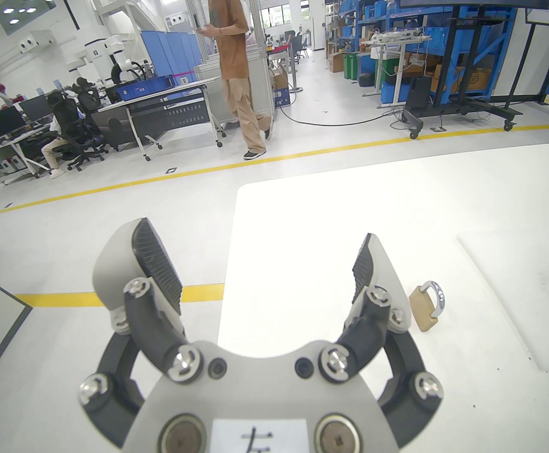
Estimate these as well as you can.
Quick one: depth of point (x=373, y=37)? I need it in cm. 239
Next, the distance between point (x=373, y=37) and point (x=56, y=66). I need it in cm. 668
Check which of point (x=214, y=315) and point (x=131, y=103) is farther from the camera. point (x=131, y=103)
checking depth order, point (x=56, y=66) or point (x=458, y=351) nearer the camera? point (x=458, y=351)
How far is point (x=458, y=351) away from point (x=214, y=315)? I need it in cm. 101
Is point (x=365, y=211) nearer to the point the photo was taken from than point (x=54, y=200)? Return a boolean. true
